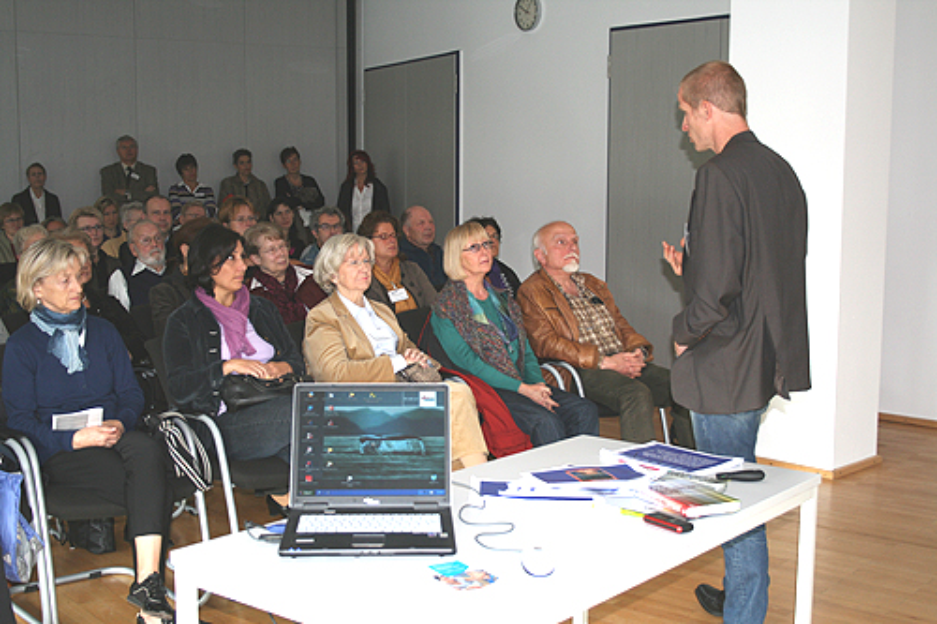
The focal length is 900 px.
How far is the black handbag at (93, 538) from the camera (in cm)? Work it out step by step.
Edges: (66, 536), (114, 536)
Actual size: about 20.4 cm
Apparent size = 114 - 66 = 48 px
Distance = focal length * actual size / apparent size = 900 * 20.4 / 48 = 382.5 cm
